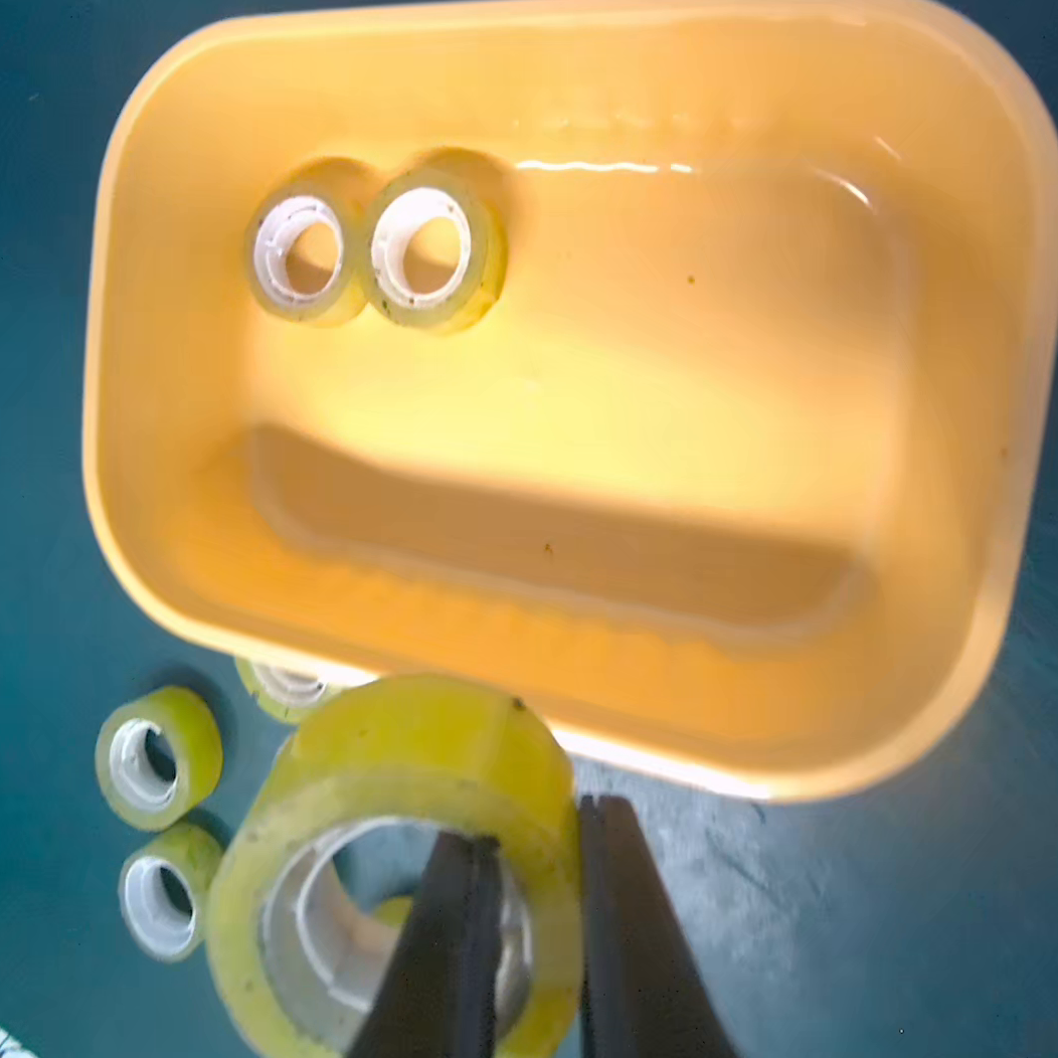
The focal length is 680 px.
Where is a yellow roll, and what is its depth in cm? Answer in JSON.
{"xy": [178, 859], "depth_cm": 26.8}
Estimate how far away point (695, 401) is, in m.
0.210
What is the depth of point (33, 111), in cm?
29.4
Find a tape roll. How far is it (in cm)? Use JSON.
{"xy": [158, 783], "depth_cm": 27.5}
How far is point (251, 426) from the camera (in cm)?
25.0
